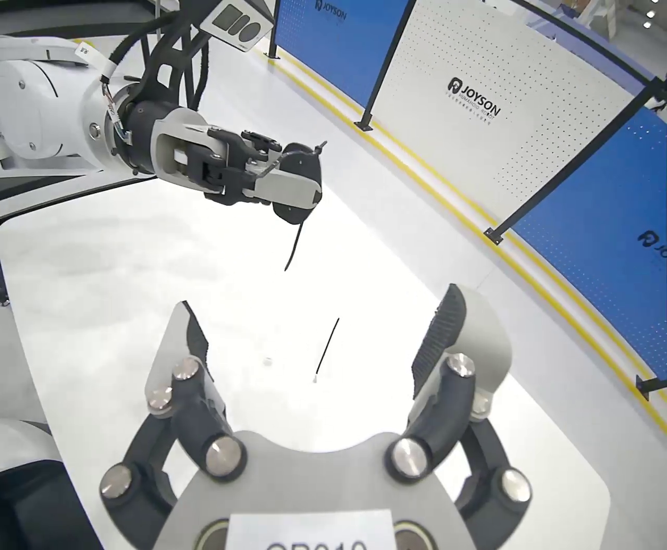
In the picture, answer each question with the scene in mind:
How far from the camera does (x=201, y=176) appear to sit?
16.7 cm

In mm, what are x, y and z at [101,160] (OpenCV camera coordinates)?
(-184, -97, 200)

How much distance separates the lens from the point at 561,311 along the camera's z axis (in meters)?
1.62

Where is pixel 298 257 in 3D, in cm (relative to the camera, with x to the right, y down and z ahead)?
(-4.8, -3.2, 45.4)

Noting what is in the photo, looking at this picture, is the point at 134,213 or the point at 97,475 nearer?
the point at 97,475

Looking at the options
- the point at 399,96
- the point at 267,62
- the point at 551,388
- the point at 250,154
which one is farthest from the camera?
the point at 267,62

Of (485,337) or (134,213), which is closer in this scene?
(485,337)

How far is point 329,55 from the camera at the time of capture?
1.73 metres

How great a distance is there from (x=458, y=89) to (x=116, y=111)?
69.70 inches

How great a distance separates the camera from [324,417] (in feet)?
1.10

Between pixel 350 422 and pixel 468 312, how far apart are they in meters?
0.32

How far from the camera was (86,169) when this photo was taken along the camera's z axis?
224mm

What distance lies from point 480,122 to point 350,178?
81.1 cm

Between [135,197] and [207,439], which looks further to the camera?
[135,197]

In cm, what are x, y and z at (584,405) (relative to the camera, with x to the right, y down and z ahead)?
(141.9, 69.7, 127.3)

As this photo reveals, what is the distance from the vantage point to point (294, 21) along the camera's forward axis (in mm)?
1747

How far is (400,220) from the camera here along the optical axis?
1.59 m

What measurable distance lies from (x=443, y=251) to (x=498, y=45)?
44.65 inches

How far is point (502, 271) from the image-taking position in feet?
5.52

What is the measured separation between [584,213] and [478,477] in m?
1.99

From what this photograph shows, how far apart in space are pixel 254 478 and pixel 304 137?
185.9cm

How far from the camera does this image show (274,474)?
2.23 inches

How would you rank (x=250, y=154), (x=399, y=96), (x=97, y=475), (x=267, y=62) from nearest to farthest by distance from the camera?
(x=250, y=154), (x=97, y=475), (x=399, y=96), (x=267, y=62)
